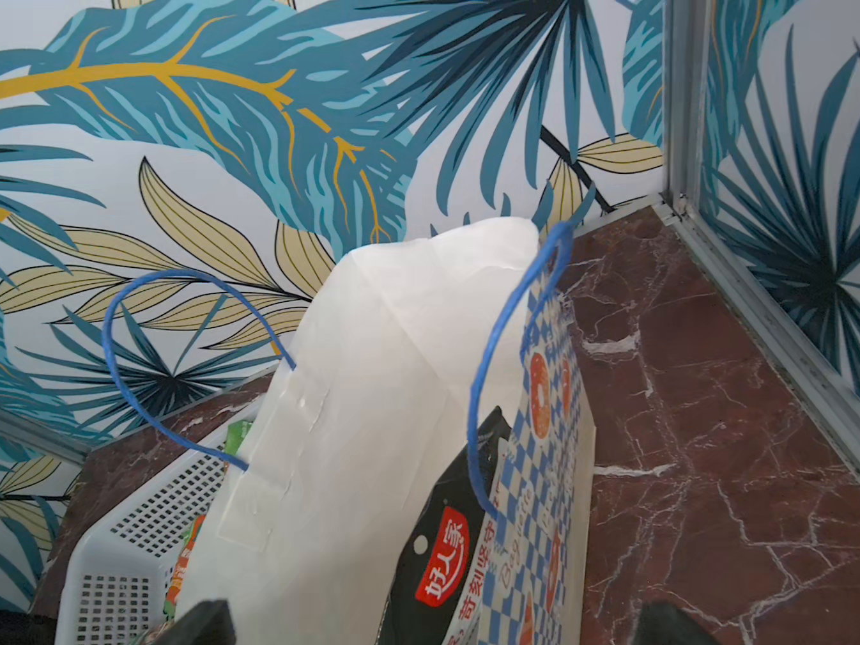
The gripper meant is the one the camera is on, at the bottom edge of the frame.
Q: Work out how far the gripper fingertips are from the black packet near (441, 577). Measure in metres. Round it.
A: Approximately 0.15 m.
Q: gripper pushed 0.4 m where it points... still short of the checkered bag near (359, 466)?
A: No.
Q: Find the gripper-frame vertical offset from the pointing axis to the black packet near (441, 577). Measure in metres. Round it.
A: Down: 0.11 m.
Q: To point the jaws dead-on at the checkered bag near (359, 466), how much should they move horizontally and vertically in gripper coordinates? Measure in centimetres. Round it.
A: Left: 7 cm, then down: 15 cm.
